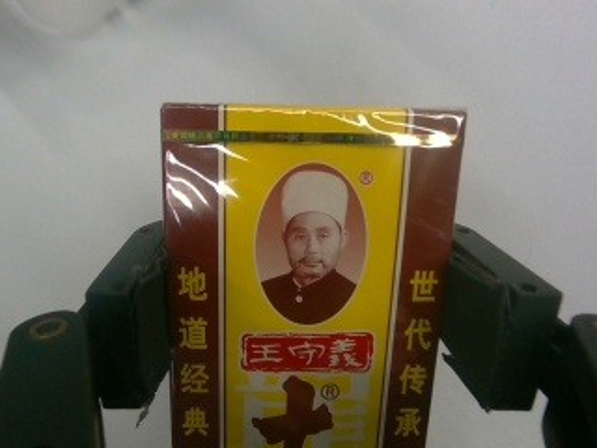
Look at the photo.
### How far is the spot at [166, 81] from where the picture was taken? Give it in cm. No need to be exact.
I'd estimate 18 centimetres.

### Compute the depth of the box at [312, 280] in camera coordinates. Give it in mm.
Approximately 82 millimetres.

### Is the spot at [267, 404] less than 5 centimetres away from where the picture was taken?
no

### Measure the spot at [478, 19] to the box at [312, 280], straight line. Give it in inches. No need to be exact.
My estimate is 7 inches.

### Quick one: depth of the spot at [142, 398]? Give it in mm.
The spot at [142, 398] sits about 68 millimetres away.

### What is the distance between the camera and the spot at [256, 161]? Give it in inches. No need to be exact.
The depth is 3 inches.

